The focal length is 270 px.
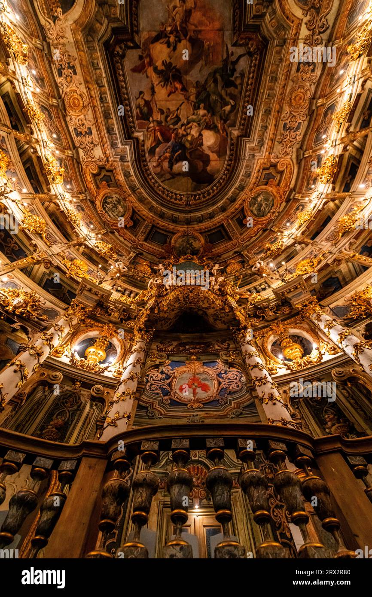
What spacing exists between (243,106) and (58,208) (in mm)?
12563

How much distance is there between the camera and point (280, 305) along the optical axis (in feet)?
38.7

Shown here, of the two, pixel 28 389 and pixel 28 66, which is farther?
pixel 28 66

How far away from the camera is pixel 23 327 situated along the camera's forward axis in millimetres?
8789

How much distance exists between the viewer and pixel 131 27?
1462 centimetres

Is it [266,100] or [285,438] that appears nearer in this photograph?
[285,438]

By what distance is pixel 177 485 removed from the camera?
268 cm

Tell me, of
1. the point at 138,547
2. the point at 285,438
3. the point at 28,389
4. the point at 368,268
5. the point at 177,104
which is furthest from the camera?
the point at 177,104

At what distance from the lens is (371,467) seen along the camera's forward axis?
633 cm

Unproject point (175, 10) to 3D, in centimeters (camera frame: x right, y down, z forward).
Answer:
(-60, -1579, 1496)

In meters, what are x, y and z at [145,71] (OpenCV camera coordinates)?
(-2.36, -13.19, 15.88)

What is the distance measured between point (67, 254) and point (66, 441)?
26.4ft

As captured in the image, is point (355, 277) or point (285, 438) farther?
point (355, 277)

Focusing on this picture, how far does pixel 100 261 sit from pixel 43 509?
41.8ft

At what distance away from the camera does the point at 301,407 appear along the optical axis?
8461 millimetres

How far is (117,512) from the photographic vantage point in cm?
258

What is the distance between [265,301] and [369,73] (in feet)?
32.5

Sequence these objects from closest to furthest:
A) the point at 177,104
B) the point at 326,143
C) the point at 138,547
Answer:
the point at 138,547 → the point at 326,143 → the point at 177,104

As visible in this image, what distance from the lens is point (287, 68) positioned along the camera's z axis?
48.1 feet

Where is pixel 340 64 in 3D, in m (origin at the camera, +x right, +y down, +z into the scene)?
(7.35, -11.12, 12.97)

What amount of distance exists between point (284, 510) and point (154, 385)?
5.26 meters

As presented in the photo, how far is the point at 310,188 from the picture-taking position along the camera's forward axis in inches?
576

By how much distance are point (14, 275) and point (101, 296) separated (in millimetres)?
3182
